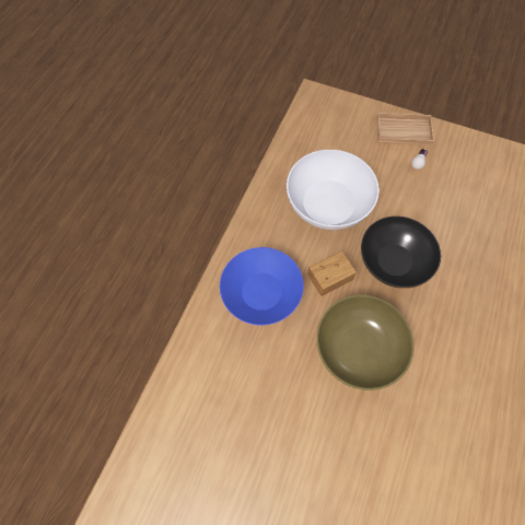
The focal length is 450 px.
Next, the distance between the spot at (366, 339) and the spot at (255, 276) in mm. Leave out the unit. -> 199
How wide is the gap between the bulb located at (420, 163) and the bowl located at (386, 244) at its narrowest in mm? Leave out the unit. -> 128
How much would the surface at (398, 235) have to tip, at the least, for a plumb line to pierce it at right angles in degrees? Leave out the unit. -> 34
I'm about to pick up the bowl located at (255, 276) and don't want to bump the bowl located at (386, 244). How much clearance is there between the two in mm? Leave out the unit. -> 100
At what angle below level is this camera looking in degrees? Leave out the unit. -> 65
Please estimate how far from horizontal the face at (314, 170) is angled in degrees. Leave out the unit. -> 52
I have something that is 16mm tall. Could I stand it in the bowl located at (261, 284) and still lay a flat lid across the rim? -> Yep.
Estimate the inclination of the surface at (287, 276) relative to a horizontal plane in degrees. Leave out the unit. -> 41
